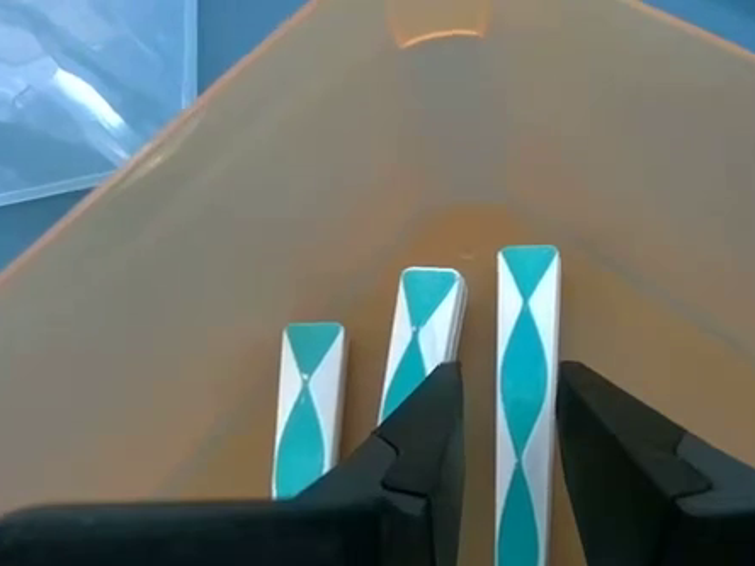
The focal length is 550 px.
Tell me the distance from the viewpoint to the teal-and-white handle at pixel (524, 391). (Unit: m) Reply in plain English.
Approximately 0.114 metres.
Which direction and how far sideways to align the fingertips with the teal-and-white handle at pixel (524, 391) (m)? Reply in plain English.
0.005 metres right, roughly.
